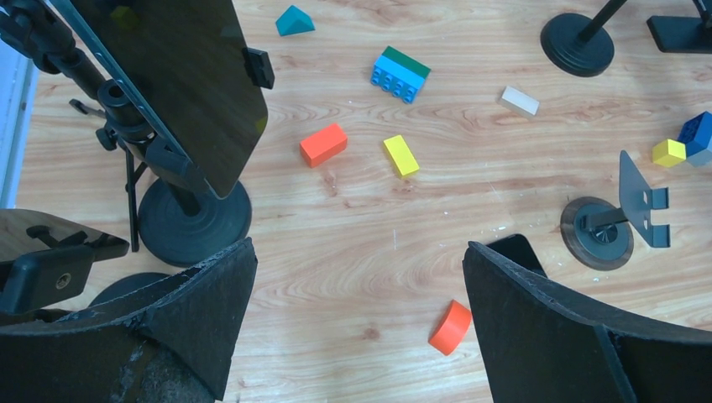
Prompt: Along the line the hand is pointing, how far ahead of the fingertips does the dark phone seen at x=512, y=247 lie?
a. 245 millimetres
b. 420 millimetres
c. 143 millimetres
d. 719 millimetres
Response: c. 143 millimetres

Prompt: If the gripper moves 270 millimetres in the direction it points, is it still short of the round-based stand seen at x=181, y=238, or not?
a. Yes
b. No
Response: b. No

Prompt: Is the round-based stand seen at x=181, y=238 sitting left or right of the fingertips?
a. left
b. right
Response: a. left

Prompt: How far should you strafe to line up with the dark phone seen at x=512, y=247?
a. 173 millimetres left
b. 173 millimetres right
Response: b. 173 millimetres right

